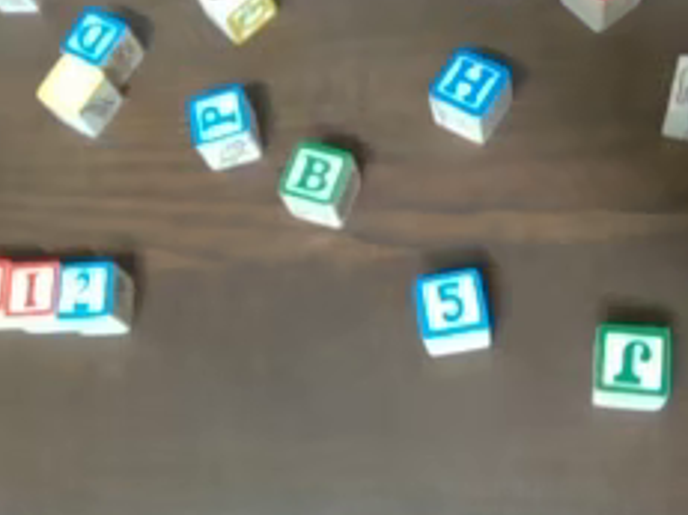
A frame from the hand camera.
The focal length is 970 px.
Estimate the camera's range to pixel (x=251, y=465).
Options: 705 mm | 1059 mm | 469 mm
Answer: 469 mm
I'd like the distance from the camera to pixel (x=344, y=272).
Options: 122 mm | 245 mm | 61 mm | 493 mm
Answer: 493 mm
Pixel (x=19, y=84) is it farther from camera than pixel (x=397, y=236)?
Options: No | Yes
Answer: Yes
How far does pixel (x=72, y=174) lie from the point of view of this shot?
Options: 542 mm | 822 mm
Answer: 542 mm
If I'm looking through this camera, how far away is pixel (x=439, y=200)?
Options: 495 mm | 2650 mm | 1515 mm | 866 mm
Answer: 495 mm
Give me the depth of pixel (x=424, y=260).
Options: 845 mm | 486 mm
Answer: 486 mm
